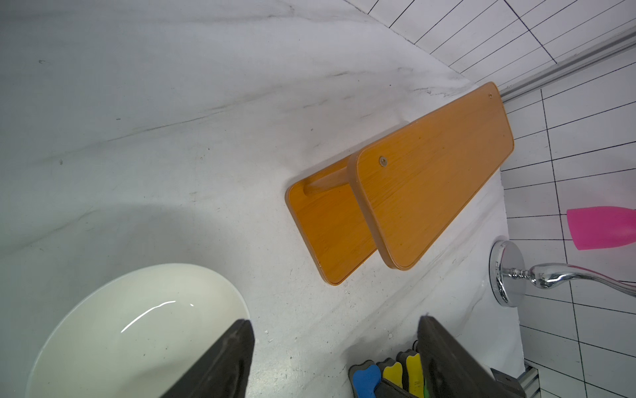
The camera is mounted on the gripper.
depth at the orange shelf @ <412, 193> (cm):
18.7
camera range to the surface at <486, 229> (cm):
54.5
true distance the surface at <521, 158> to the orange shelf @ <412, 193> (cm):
68.2
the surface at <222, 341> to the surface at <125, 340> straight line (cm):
18.8
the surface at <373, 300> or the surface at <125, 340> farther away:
surface at <373, 300>
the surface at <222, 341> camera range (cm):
7.7
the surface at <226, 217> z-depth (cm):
24.1
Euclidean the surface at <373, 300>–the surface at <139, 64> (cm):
38.3
